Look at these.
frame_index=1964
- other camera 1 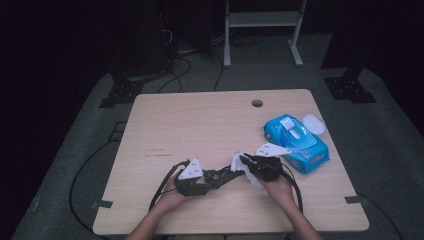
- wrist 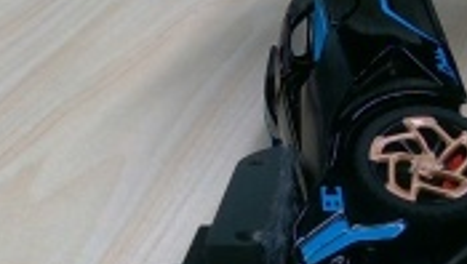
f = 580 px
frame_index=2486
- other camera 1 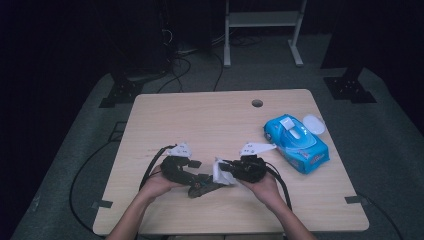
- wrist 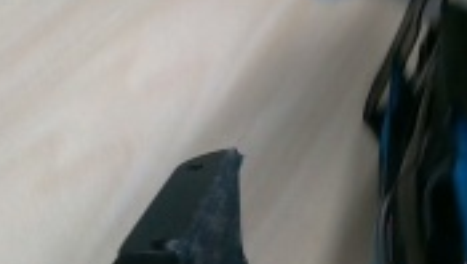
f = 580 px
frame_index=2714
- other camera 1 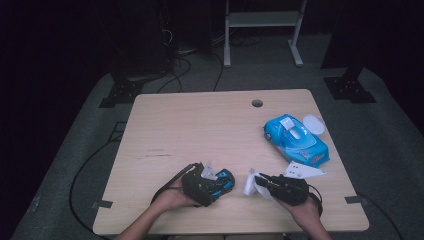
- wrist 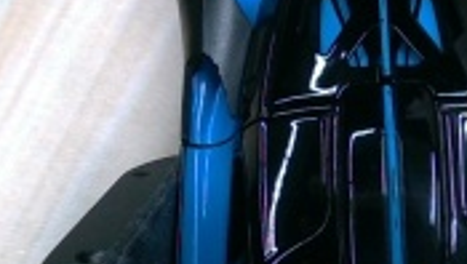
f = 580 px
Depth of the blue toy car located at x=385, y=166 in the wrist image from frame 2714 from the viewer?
About 0.074 m from the camera.
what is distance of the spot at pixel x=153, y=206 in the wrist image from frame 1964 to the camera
I'd say 0.166 m.
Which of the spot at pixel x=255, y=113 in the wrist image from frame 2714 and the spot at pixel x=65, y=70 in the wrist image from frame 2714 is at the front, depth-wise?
The spot at pixel x=255, y=113 in the wrist image from frame 2714 is nearer.
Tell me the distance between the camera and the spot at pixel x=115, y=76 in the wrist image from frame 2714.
Roughly 0.126 m from the viewpoint.
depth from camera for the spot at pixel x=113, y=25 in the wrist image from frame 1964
Roughly 0.229 m from the viewpoint.
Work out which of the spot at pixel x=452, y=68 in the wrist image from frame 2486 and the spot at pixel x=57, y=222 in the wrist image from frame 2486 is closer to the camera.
The spot at pixel x=452, y=68 in the wrist image from frame 2486, I think.
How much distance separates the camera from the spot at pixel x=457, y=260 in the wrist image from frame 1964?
The spot at pixel x=457, y=260 in the wrist image from frame 1964 sits about 0.072 m away.
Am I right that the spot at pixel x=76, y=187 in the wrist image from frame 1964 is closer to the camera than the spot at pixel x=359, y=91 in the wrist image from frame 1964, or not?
No.
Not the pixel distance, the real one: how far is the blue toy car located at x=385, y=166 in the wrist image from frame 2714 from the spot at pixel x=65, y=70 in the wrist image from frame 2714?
0.079 m
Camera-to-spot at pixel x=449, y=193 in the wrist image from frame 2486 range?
0.100 m or so.
